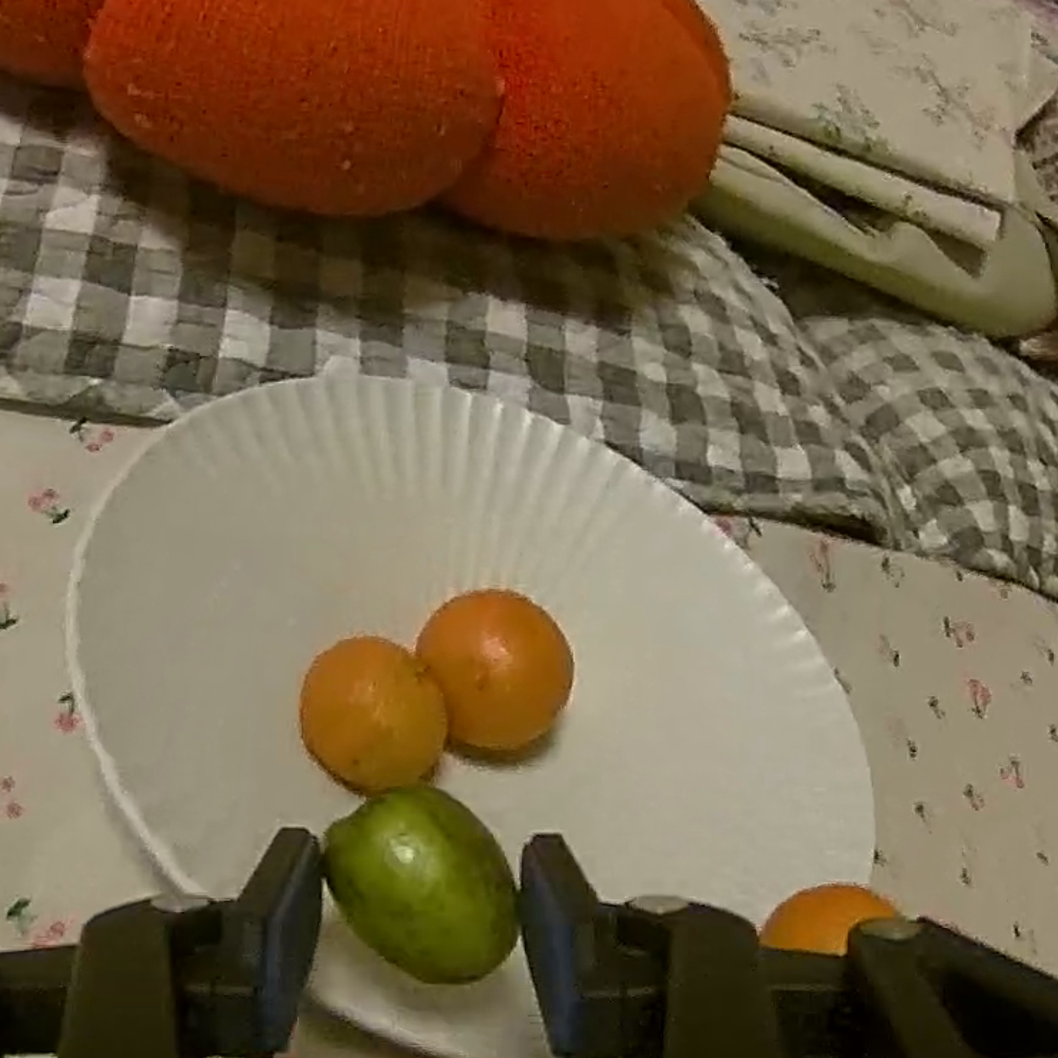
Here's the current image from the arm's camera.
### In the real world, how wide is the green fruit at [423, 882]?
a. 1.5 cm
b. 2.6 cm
b

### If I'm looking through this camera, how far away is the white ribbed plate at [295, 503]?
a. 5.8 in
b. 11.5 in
b

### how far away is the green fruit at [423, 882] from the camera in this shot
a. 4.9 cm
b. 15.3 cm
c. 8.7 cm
b

